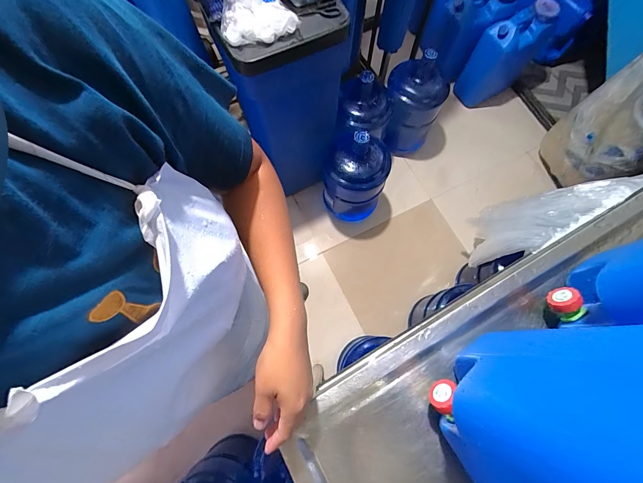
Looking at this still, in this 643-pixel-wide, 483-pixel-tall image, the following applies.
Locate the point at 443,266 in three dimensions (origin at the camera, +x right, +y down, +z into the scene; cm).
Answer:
(59.6, 11.9, 146.8)

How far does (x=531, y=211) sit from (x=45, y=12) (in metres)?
1.213

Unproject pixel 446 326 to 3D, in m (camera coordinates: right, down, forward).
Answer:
(0.189, 0.128, 0.457)

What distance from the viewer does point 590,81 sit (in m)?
1.726

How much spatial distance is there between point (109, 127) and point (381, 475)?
48.9 centimetres

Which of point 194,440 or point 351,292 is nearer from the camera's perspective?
point 194,440

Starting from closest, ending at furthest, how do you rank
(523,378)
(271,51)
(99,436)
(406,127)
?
1. (99,436)
2. (523,378)
3. (271,51)
4. (406,127)

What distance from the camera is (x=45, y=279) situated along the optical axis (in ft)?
0.528

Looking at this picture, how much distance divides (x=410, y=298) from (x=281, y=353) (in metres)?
1.281

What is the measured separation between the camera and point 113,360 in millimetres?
178

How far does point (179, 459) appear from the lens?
3.893 feet

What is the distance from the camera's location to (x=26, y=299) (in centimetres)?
15.6

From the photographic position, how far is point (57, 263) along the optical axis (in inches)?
6.44

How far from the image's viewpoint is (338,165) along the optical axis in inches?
44.41

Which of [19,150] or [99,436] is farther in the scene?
[99,436]

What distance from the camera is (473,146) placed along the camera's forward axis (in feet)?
5.335

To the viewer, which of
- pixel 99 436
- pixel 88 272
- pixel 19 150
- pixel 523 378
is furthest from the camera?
pixel 523 378

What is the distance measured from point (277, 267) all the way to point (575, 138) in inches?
66.39

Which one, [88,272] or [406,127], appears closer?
[88,272]

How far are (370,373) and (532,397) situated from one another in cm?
21.6

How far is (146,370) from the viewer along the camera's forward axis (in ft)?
0.766

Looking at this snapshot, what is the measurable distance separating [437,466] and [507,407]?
124 millimetres

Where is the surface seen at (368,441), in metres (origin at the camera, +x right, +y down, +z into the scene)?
(0.065, 0.273, 0.419)
